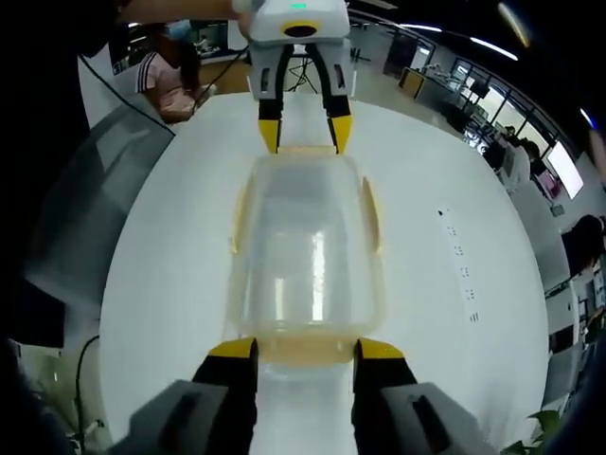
From the viewpoint of this photo, the spot at pixel (242, 300) is 179 mm away.
The estimated depth of the spot at pixel (266, 273) from the camera is 191 mm.
In camera coordinates, the spot at pixel (191, 315) has a depth of 199 mm.
Measured from the camera, the closer of the spot at pixel (371, 180) and the spot at pixel (410, 329) is the spot at pixel (410, 329).
The photo places the spot at pixel (176, 244) at a depth of 238 mm.
From the viewpoint of this photo, the spot at pixel (448, 117) is 2970 mm away.
